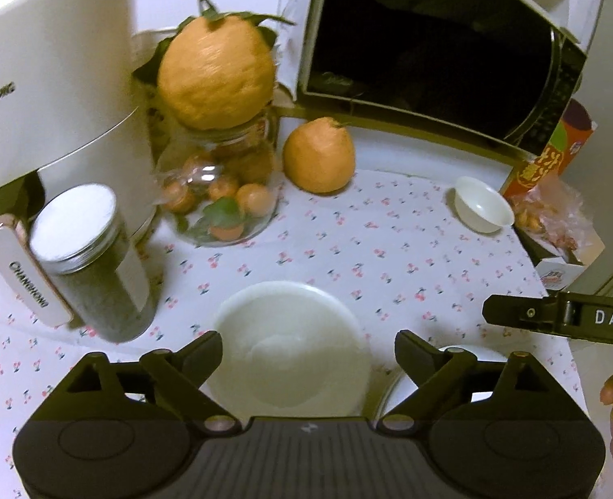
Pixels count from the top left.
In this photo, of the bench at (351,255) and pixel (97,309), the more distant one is the bench at (351,255).
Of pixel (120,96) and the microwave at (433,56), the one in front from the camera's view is pixel (120,96).
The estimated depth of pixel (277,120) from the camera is 41 centimetres.
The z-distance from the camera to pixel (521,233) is 60 centimetres.
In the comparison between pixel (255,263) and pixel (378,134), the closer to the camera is pixel (255,263).
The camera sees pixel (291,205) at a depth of 37 centimetres.
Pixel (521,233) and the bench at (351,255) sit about 54 centimetres from each other.
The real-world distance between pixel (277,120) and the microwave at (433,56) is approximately 24 centimetres.
